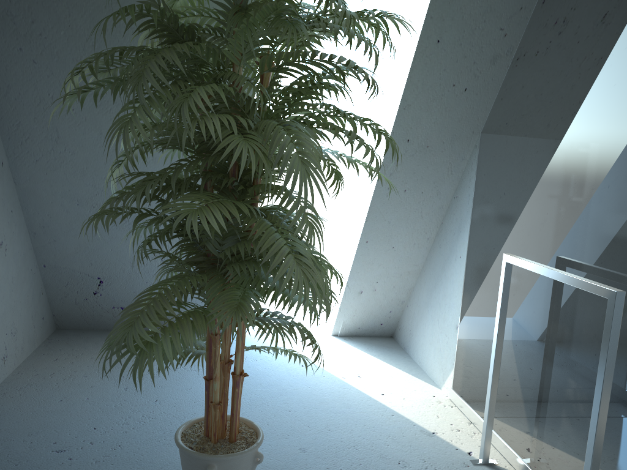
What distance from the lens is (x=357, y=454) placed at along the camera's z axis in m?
2.20

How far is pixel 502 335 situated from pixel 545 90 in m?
0.97

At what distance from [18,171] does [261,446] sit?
1.72m

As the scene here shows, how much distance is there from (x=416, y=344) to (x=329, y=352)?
0.54 m

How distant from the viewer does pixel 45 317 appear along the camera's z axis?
323 cm

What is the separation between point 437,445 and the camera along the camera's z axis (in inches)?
91.3

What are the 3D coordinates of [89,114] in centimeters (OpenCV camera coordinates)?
(-99, -53, 241)

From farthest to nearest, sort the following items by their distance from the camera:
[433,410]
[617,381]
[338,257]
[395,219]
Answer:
1. [338,257]
2. [395,219]
3. [433,410]
4. [617,381]

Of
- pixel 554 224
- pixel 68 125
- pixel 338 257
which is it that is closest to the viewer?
pixel 554 224

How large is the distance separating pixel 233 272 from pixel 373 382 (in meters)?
1.70

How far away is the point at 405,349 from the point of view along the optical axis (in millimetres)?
3542

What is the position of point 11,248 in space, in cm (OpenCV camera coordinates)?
(-147, 6, 265)

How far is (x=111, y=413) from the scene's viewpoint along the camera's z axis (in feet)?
7.84

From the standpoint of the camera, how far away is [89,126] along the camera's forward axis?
2454mm

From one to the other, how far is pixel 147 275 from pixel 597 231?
7.75 feet

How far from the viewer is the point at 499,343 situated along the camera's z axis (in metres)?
2.13

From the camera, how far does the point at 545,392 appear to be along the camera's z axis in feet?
6.58

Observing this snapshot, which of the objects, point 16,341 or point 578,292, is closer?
point 578,292

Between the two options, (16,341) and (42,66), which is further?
(16,341)

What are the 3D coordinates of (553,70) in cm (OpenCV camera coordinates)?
(91, -63, 207)

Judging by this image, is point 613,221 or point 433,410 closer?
point 613,221

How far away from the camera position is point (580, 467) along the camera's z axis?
1.80m

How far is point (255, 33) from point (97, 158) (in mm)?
1434
